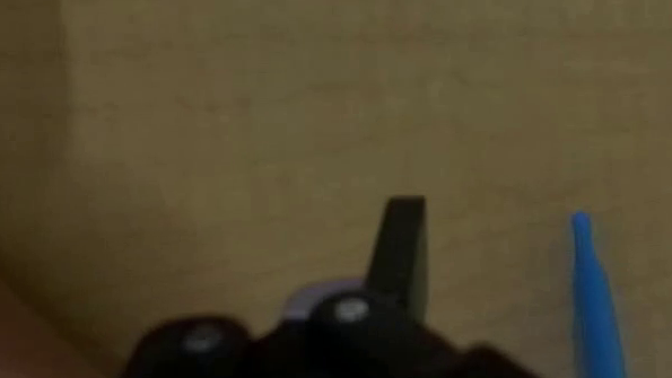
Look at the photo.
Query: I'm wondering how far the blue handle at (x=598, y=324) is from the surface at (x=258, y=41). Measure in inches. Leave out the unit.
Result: 4.2
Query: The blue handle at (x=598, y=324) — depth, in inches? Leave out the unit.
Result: 7.8
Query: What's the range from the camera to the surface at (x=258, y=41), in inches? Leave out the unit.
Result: 7.7
